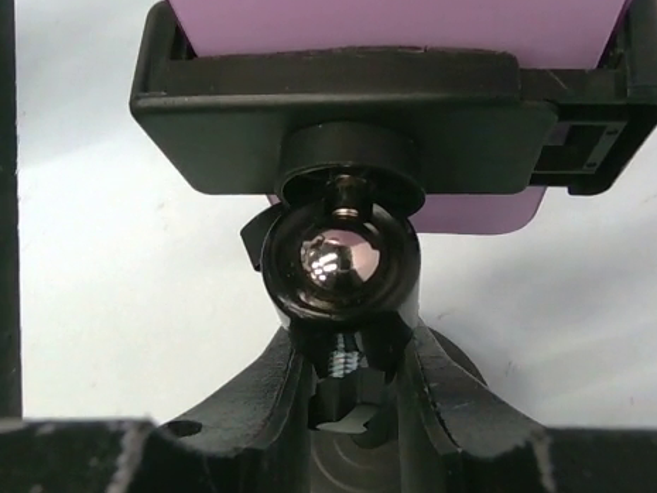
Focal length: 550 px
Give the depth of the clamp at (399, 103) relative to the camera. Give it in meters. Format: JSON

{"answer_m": 0.090}

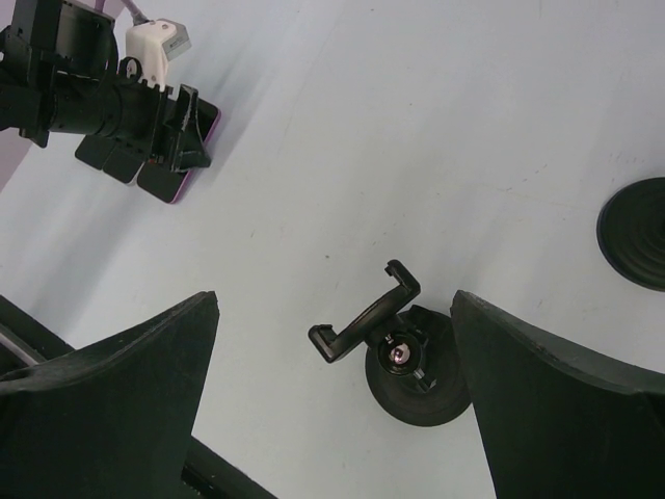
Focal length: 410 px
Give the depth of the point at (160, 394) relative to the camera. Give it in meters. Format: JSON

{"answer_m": 0.102}

